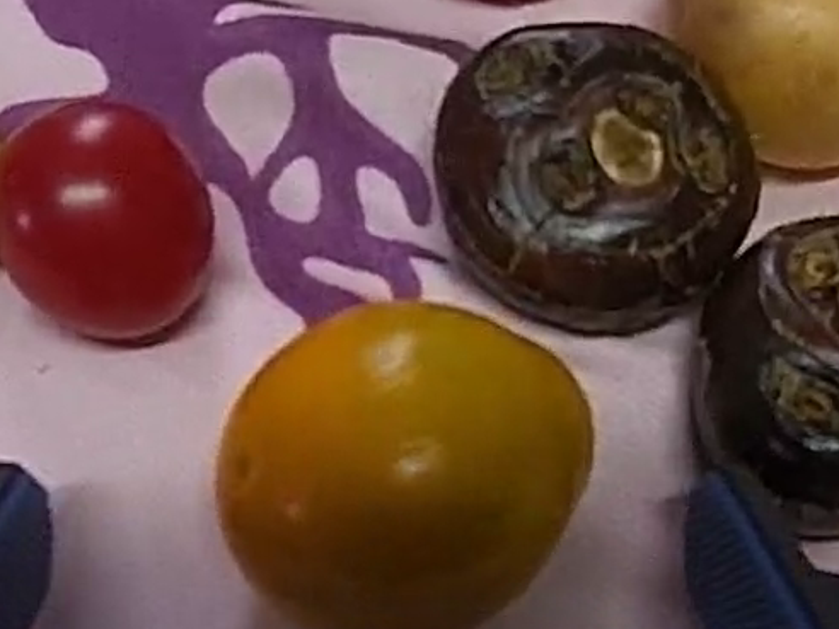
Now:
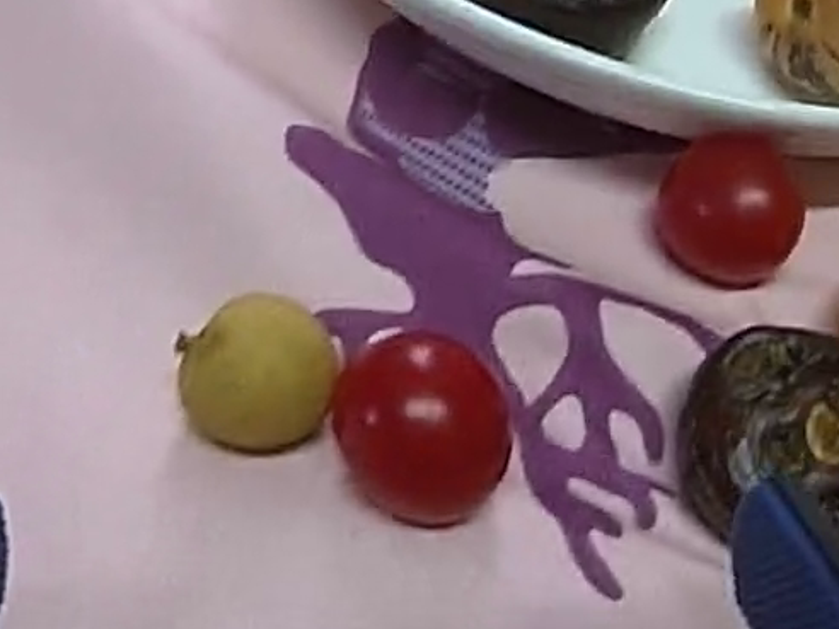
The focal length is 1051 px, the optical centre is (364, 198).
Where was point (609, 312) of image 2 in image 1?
[342, 48]
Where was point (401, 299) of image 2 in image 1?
[94, 79]
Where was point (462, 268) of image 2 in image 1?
[161, 29]
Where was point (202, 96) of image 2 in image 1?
out of view
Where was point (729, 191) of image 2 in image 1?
out of view
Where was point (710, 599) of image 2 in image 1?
hidden
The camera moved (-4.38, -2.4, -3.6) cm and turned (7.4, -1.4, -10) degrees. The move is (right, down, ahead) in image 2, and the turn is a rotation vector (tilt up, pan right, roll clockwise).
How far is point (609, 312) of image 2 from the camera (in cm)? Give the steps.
Match in image 1: (342, 48)
Lens distortion: small
Corrected for the turn = (342, 48) rotated by (-7.4, 1.4, 10) degrees = (382, 185)
Shift in x = 382 − 609 = -227 px
Pixels from centre = 382 − 364 = 18 px
Depth = (focal length × move right − pixels from centre × move ahead) / shift = (1051 × (-4.38) − 18 × (-3.6)) / (-227) = (-4603.38 − (-64.8)) / (-227) = -4538.58 / (-227) = 20.0 cm
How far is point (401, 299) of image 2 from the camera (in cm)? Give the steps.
Match in image 1: (94, 79)
Lens distortion: small
Corrected for the turn = (94, 79) rotated by (-7.4, 1.4, 10) degrees = (136, 173)
Shift in x = 136 − 401 = -265 px
Pixels from centre = 136 − 364 = -228 px
Depth = (focal length × move right − pixels from centre × move ahead) / shift = (1051 × (-4.38) − (-228) × (-3.6)) / (-265) = (-4603.38 − 820.8) / (-265) = -5424.18 / (-265) = 20.5 cm
